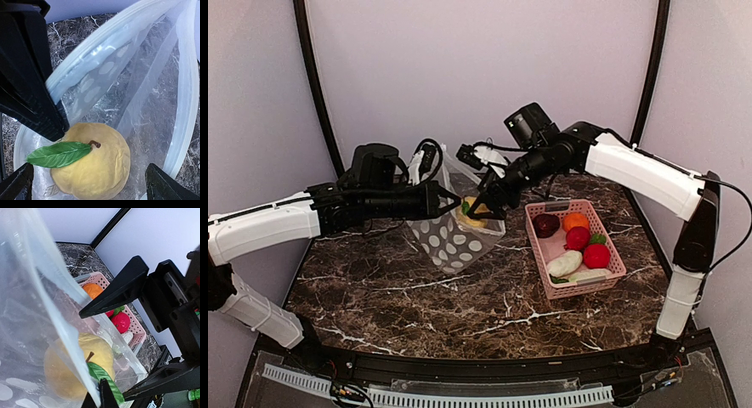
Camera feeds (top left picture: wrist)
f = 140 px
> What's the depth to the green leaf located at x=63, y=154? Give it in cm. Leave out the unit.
8.8
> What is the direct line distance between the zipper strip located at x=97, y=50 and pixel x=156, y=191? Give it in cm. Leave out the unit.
9.5
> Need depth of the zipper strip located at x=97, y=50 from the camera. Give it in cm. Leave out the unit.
6.6
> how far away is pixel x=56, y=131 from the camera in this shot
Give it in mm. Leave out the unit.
79
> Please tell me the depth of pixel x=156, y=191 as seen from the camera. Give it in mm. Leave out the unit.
77
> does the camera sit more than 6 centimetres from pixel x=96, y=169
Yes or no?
Yes.
